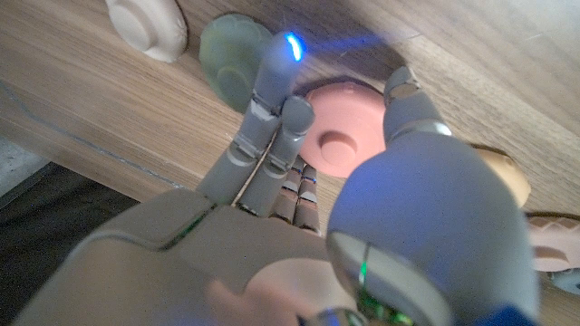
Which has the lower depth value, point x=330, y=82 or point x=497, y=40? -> point x=497, y=40
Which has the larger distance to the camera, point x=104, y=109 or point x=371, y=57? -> point x=104, y=109
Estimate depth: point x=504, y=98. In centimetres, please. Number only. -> 11.3
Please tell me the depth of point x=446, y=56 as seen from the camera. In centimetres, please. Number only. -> 10.8
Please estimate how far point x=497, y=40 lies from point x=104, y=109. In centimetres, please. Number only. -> 37.5
